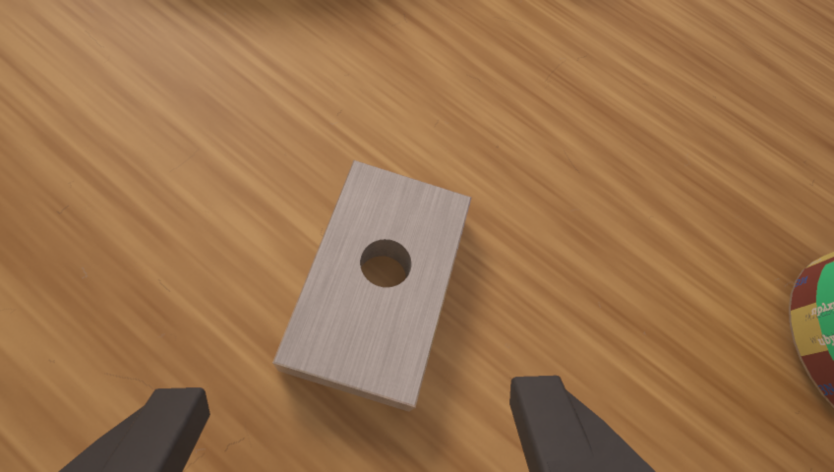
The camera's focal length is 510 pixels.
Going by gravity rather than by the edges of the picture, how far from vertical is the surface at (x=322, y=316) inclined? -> ~90°.
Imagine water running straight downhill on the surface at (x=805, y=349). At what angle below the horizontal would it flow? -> ~90°.
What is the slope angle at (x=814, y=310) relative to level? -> ~90°.
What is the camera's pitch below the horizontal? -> ~65°.
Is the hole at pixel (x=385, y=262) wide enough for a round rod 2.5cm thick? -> No.
